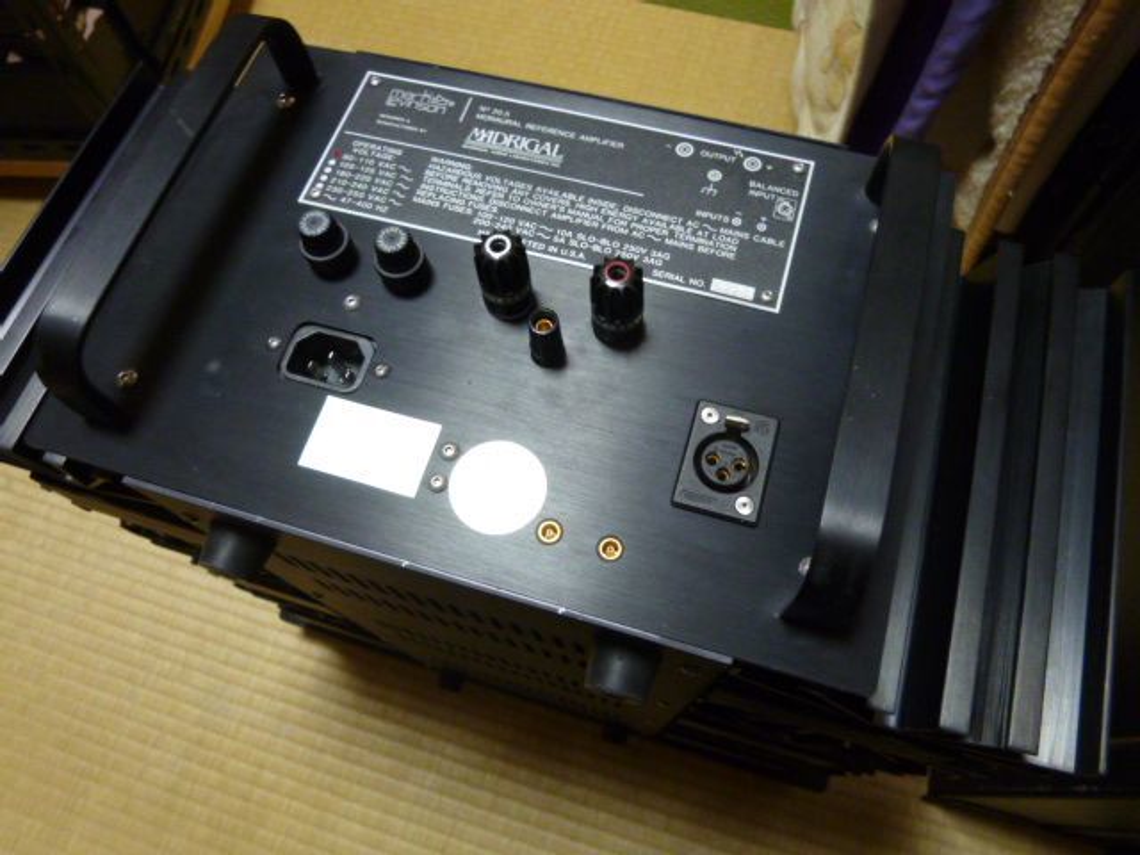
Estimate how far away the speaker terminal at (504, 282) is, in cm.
25.7
